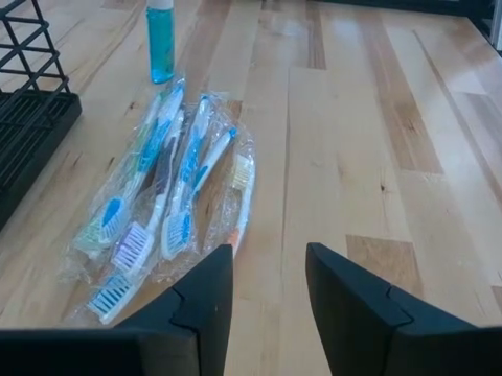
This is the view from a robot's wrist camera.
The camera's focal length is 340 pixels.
the small blue bottle ahead of fingertips along the gripper's axis:
24.2 cm
Image up/down needed from the tool axis for the small blue bottle:
up
left or right from the jaws to the small blue bottle:
left
